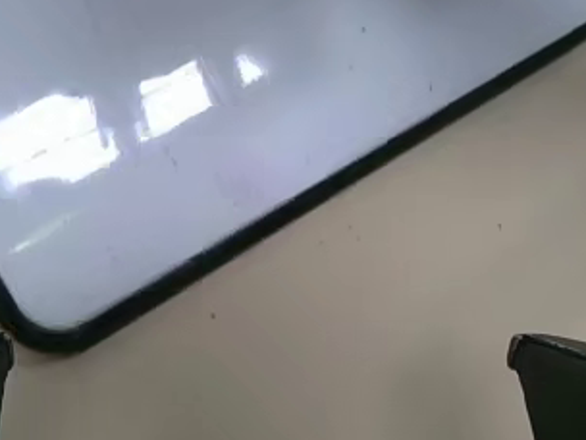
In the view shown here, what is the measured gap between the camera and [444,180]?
0.18 m

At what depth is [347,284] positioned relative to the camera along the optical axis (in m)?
0.16

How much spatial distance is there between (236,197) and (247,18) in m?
0.04

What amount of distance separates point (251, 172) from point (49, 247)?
0.05m

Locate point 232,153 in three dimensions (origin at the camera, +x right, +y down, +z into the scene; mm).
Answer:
(-13, -14, 162)

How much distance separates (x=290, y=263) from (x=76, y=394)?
53 millimetres

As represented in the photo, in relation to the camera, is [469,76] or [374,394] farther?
[469,76]

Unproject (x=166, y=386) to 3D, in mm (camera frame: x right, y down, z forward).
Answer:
(-23, 31, 137)

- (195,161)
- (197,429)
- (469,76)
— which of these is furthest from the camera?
(469,76)

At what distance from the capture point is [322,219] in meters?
0.17

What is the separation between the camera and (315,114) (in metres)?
0.17

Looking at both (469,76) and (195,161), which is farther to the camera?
(469,76)

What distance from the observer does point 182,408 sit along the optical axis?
0.438 ft

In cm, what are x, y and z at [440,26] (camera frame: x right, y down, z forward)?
(3.6, -4.8, 20.0)

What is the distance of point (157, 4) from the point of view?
0.532 ft

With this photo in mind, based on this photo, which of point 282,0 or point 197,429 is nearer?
point 197,429

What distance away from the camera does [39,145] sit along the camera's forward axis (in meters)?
0.14

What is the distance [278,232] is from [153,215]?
1.21 inches

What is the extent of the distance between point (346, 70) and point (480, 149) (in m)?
0.04

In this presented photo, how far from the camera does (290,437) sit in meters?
0.13

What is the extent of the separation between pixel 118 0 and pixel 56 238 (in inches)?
2.06

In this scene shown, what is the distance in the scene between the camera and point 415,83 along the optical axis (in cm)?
19.1

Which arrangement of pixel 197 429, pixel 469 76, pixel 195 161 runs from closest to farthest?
pixel 197 429
pixel 195 161
pixel 469 76
